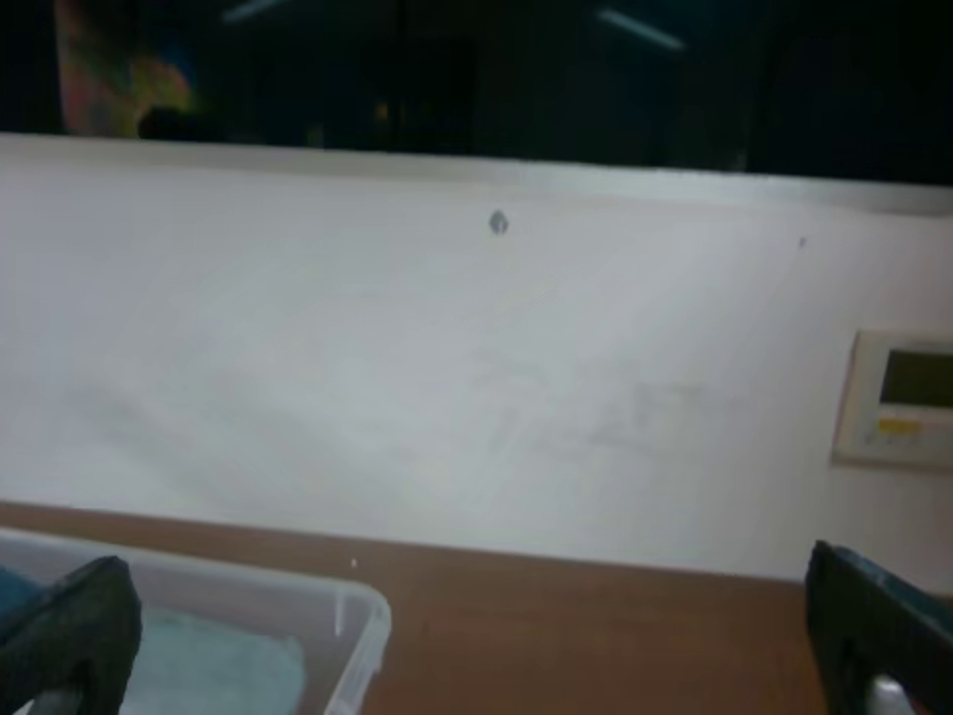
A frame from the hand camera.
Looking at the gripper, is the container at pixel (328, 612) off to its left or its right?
left
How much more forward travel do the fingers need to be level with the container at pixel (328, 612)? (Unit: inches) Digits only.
7.4
